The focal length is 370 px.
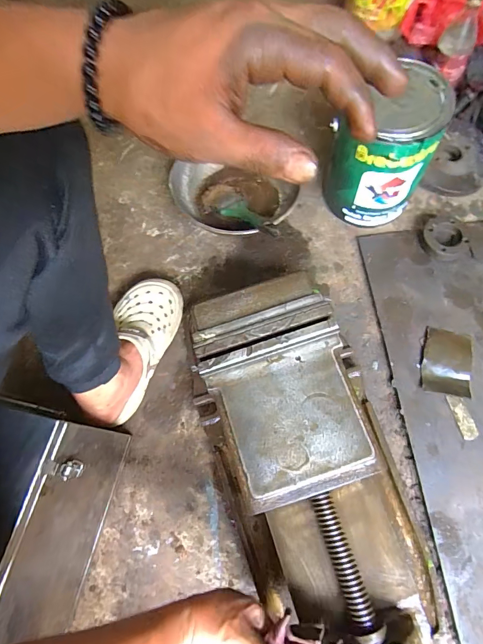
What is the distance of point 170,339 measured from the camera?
0.64m

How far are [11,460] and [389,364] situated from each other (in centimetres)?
54.6

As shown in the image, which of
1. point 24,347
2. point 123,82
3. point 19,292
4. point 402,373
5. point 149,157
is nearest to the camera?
point 123,82

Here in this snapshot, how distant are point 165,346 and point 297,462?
297 mm

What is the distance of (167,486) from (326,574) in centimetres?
26.7

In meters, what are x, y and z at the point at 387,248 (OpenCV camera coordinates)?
(0.273, -0.133, 0.694)

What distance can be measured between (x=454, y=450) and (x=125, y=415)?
1.716 feet

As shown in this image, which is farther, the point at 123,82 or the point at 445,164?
the point at 445,164

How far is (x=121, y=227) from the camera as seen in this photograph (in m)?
0.79

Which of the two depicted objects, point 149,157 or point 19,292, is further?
point 149,157

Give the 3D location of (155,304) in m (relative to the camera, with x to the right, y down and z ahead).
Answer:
(-0.150, -0.027, 0.644)

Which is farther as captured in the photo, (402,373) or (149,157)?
(149,157)

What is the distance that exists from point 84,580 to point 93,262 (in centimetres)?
48.5

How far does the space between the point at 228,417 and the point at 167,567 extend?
0.27 m

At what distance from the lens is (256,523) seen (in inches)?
20.77

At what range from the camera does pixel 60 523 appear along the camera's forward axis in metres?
0.45

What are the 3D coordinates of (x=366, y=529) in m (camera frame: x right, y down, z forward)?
(0.162, 0.271, 0.464)

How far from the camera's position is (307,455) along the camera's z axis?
45.3 cm

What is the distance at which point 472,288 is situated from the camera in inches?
25.85

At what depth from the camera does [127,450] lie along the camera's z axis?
60.2 cm

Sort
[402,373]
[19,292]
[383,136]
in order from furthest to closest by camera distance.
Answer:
[402,373] > [383,136] > [19,292]

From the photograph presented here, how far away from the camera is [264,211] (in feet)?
2.50

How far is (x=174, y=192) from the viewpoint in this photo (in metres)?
0.75
